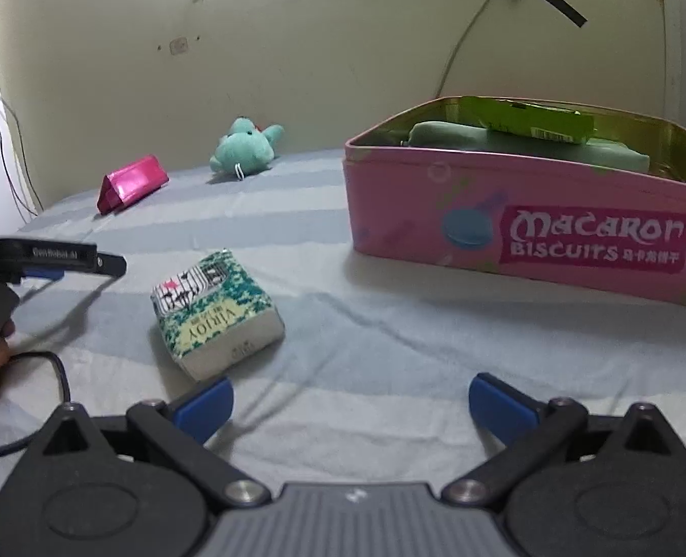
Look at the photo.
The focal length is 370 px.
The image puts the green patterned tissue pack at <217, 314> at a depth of seven inches.
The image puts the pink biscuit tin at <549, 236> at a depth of seven inches.
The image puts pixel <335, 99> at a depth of twenty inches.
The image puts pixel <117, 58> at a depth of twenty inches.
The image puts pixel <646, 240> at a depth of six inches.
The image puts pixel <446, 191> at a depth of eight inches.
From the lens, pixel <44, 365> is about eight inches away.
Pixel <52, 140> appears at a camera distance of twenty-four inches.
